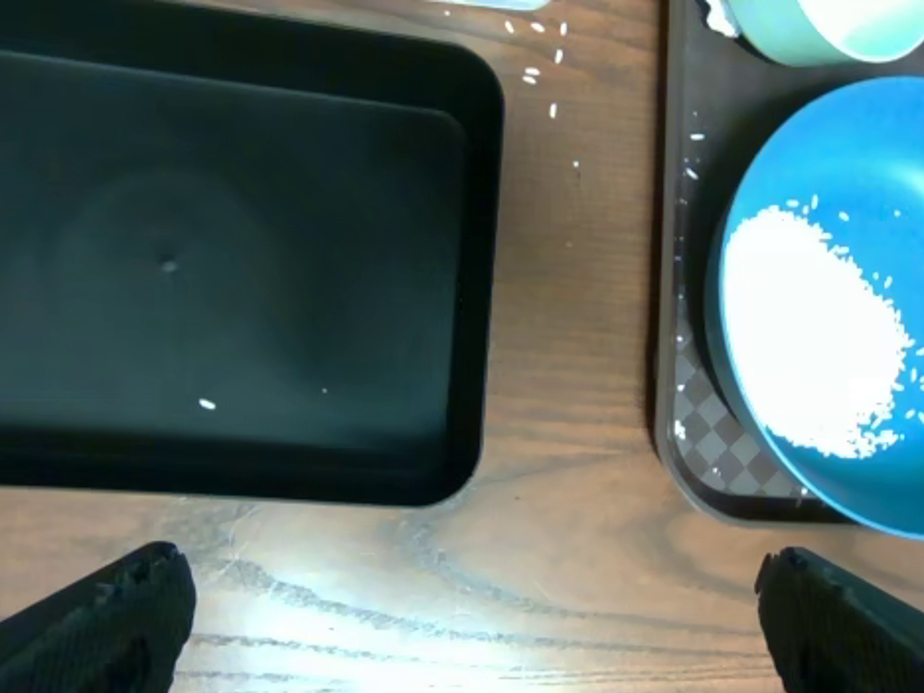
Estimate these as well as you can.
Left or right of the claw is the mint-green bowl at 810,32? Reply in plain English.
For alignment with the mint-green bowl at 810,32, the direction of travel is right.
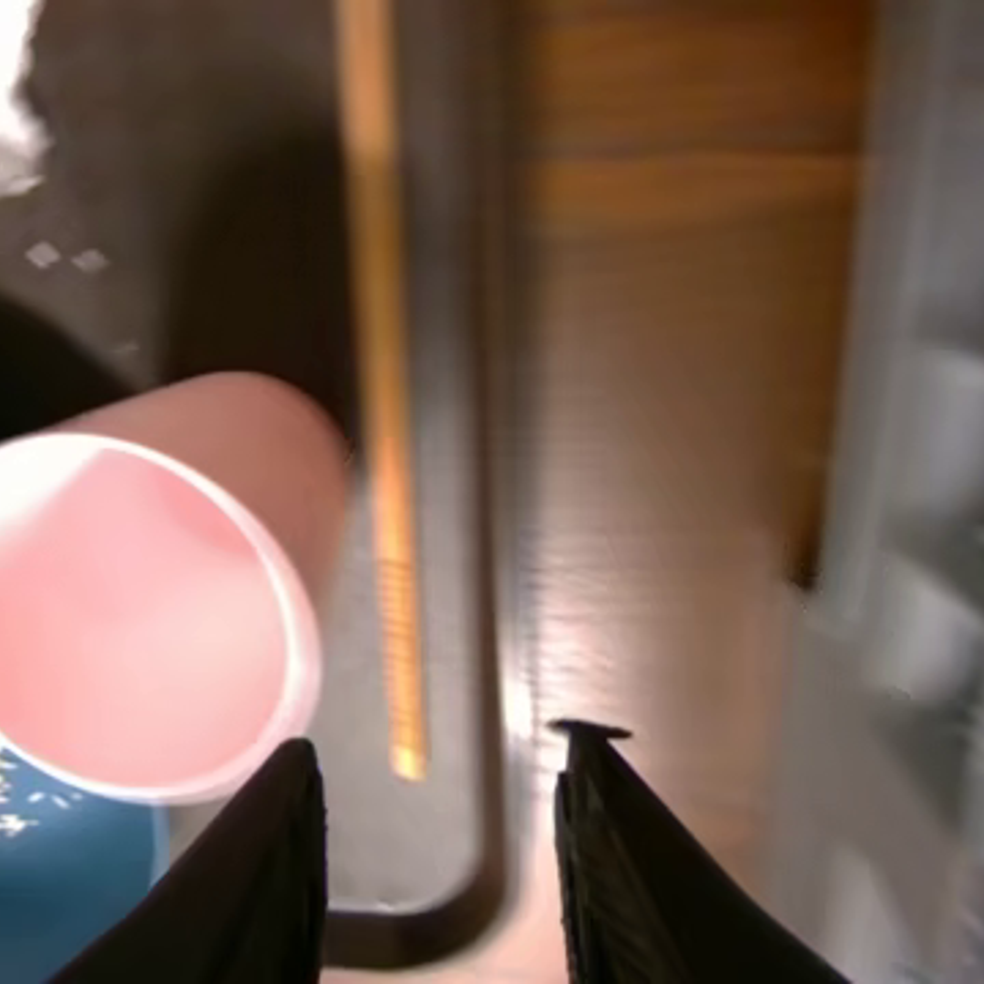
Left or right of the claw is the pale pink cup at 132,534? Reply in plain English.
For alignment with the pale pink cup at 132,534, the direction of travel is left.
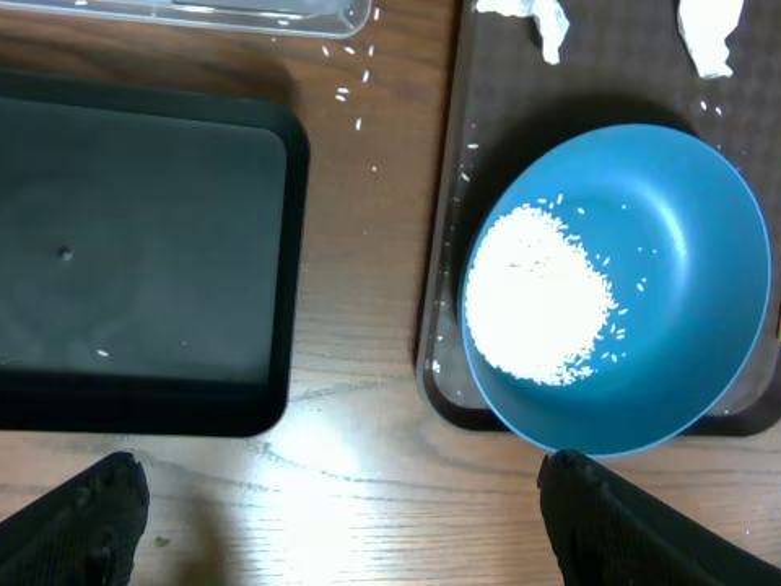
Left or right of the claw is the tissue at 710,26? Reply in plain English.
For alignment with the tissue at 710,26, the direction of travel is right.
